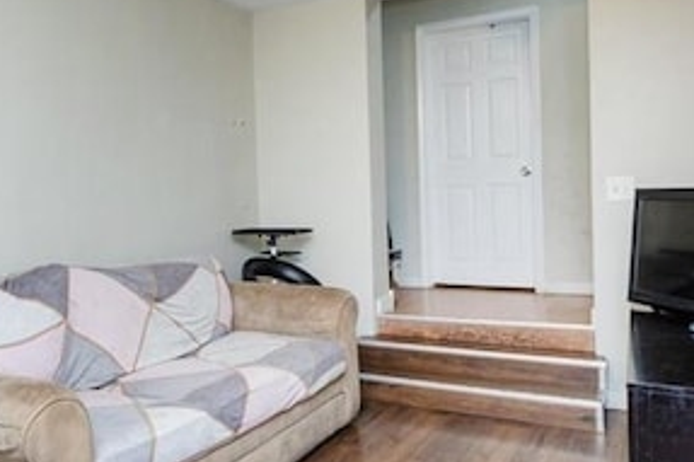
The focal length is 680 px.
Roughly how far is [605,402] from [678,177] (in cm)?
118

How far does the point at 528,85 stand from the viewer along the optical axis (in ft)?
17.4

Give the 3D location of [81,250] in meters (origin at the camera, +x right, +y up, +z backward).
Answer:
(-1.29, -0.09, -3.10)

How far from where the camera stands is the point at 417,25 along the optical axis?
5.53m

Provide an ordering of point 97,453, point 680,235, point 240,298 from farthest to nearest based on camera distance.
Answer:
1. point 240,298
2. point 680,235
3. point 97,453

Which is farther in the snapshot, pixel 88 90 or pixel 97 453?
pixel 88 90

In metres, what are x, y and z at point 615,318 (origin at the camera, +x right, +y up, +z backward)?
(1.32, -0.44, -3.85)

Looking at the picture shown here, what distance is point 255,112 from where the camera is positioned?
15.0 ft

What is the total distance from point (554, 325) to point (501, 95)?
2.05m

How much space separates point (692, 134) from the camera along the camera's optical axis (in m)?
3.70

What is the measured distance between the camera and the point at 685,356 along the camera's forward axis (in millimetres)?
2394

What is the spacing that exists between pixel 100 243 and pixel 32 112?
2.41ft

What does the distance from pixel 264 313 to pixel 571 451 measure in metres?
1.52

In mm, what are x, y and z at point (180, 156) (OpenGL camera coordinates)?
(-985, 437, -3833)

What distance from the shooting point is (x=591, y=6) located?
3822mm

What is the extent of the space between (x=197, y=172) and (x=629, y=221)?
232 centimetres

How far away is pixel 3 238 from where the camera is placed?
267cm

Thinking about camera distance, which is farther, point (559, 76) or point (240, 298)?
point (559, 76)

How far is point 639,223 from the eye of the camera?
10.6 feet

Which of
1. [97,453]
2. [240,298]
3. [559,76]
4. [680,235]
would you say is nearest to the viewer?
[97,453]

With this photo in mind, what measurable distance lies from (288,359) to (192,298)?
62 centimetres

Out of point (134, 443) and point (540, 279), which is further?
point (540, 279)

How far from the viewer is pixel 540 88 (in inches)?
207
